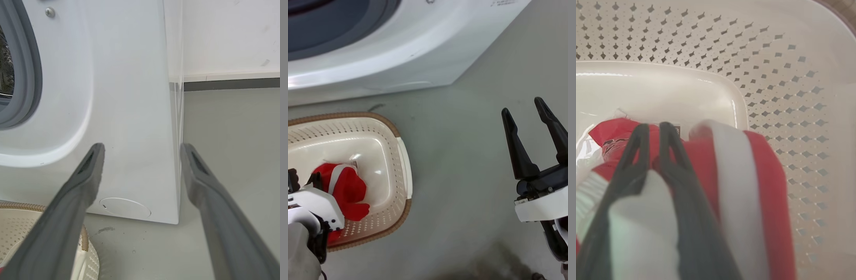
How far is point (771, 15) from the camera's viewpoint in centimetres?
19.2

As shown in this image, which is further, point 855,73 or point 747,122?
point 747,122

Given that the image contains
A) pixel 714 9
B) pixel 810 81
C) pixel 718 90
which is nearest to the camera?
pixel 714 9

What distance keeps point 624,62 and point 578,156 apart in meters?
0.112

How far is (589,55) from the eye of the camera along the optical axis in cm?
23.5

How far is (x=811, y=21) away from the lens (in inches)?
7.48

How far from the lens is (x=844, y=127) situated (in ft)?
0.728

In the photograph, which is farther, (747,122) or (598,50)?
(747,122)

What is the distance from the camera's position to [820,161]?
0.791 ft

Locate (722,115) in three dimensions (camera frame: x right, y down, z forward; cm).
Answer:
(0.7, -2.9, 30.7)

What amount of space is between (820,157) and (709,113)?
4.69 inches

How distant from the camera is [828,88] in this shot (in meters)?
0.225

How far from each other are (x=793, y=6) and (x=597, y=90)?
199 millimetres

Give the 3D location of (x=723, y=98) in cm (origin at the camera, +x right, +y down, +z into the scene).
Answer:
(0.8, -4.8, 30.4)

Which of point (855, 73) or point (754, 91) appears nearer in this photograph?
point (855, 73)

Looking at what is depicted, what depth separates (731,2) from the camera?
0.594ft

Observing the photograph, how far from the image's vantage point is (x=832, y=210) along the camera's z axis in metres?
0.227

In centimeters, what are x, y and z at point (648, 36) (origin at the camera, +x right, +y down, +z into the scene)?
(-6.0, -9.2, 21.8)

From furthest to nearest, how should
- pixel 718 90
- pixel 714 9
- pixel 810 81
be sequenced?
pixel 718 90 → pixel 810 81 → pixel 714 9

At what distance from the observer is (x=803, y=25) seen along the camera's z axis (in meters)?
0.195

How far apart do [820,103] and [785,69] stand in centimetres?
4.1

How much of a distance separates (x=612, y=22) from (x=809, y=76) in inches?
6.71

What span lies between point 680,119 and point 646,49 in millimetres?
86
